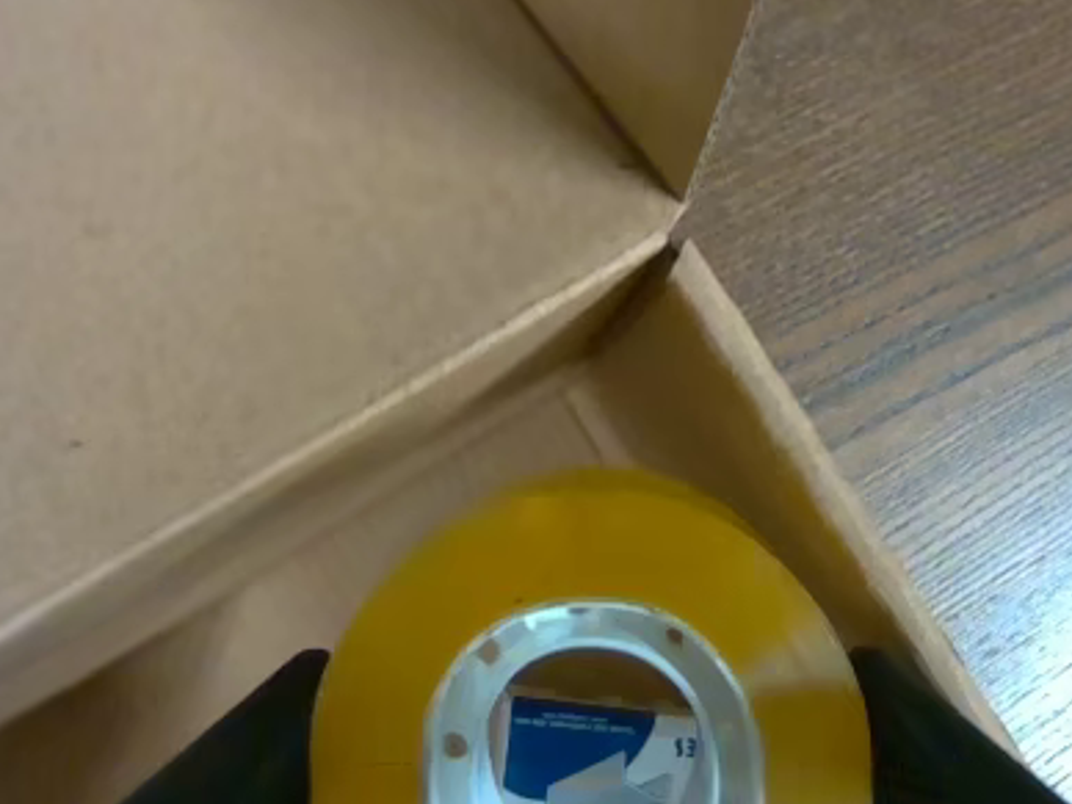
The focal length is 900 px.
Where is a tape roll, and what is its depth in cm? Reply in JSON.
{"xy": [603, 559], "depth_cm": 8.1}
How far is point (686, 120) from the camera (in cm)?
9.2
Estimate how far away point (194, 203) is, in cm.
9.6
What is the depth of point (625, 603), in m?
0.08
